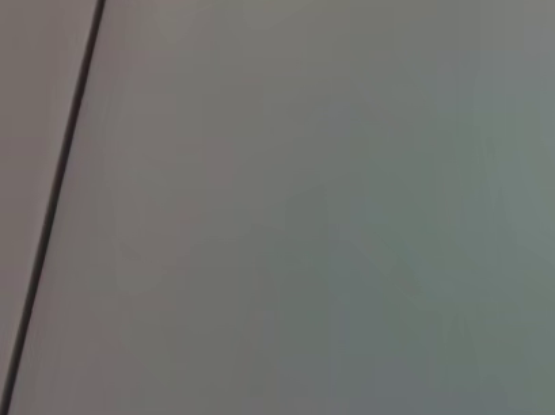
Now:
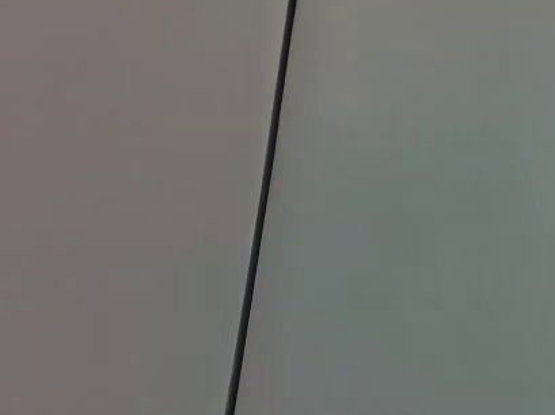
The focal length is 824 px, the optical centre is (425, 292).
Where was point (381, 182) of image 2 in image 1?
[161, 274]
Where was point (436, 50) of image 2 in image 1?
[227, 143]
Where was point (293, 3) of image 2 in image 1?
[76, 86]
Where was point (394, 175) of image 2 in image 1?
[175, 267]
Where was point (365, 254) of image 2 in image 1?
[138, 349]
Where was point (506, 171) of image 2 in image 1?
[295, 267]
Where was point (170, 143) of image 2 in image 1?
out of view
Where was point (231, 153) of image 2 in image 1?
out of view
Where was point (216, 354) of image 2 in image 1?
out of view
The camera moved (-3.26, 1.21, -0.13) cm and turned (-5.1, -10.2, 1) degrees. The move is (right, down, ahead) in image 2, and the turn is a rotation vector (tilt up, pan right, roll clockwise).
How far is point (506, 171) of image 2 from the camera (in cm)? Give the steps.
Match in image 1: (295, 267)
Lens distortion: small
Without the rotation = (295, 267) rotated by (5.1, 10.2, -1) degrees = (441, 195)
Parallax in x = 441 - 506 = -65 px
Pixels from centre = 441 - 425 = 16 px
Depth = (focal length * move right - pixels from centre * move ahead) / parallax = (824 * (-3.26) - 16 * (-0.13)) / (-65) = (-2686.24 - (-2.08)) / (-65) = -2684.16 / (-65) = 41.3 cm
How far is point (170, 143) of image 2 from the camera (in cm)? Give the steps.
Match in image 1: out of view, so can't triangulate
Depth: about 40.0 cm
